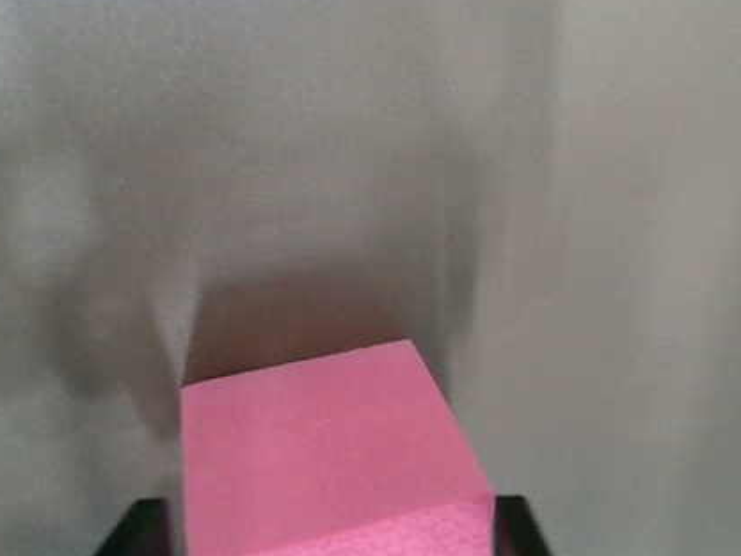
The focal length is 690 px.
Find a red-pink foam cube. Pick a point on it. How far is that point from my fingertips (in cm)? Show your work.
Where the fingertips would meet: pixel (332, 516), depth ≈ 16.4 cm
Red-pink foam cube: pixel (340, 501), depth ≈ 13.2 cm
Forward = object depth − fingertip depth = 13.2 − 16.4 = -3.2 cm
Right of the fingertips ≈ 0.4 cm
Down from the fingertips ≈ -1.4 cm
Distance = √(forward² + right² + down²) = √((-3.2)² + 0.4² + (-1.4)²) = 3.5 cm
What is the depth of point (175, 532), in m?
0.183
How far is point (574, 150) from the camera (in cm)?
19.4
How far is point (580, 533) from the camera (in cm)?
26.6
